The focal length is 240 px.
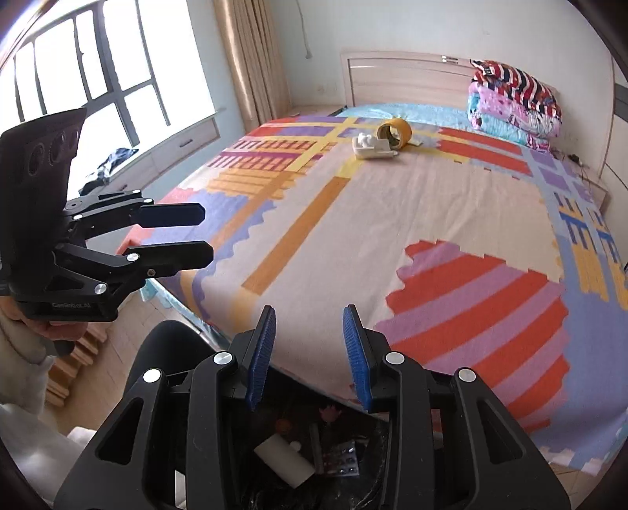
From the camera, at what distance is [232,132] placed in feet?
5.318

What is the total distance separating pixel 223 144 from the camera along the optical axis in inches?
62.65

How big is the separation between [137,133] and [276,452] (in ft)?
7.783

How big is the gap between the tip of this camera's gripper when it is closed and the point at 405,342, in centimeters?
7.4

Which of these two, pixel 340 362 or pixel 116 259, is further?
pixel 340 362

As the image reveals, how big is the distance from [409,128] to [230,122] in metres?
1.682

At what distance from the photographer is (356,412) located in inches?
12.65

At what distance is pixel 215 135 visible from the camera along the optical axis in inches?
59.34

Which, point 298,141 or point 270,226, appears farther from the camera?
point 298,141

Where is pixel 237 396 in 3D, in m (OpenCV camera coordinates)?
(-0.024, 0.044, 0.064)

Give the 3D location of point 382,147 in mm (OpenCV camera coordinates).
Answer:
(108, -170, 341)

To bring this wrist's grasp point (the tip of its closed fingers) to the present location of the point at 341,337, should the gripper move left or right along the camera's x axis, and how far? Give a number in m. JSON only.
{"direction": "right", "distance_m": 0.020}

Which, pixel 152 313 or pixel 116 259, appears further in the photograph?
pixel 152 313

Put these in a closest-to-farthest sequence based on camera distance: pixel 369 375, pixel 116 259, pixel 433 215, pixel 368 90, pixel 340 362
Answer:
pixel 369 375 < pixel 116 259 < pixel 340 362 < pixel 433 215 < pixel 368 90

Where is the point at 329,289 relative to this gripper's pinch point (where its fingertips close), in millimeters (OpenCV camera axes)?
(12, -9, 70)

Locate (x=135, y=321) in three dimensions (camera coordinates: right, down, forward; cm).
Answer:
(-107.2, 38.9, 112.2)

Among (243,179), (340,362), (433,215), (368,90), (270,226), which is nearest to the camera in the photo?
(340,362)

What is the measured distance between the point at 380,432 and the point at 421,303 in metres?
0.145

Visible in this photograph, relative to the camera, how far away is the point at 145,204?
15.0 centimetres

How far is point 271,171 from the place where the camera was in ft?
1.199

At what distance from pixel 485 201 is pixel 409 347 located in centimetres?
21.3

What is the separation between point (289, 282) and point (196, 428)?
0.552ft

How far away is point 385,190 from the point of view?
0.279 metres

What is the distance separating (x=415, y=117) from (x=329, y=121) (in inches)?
47.30

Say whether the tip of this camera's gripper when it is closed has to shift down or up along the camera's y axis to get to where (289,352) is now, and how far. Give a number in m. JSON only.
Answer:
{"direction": "down", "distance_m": 0.041}

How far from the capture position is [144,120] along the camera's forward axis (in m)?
1.500

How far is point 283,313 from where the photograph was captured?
191mm
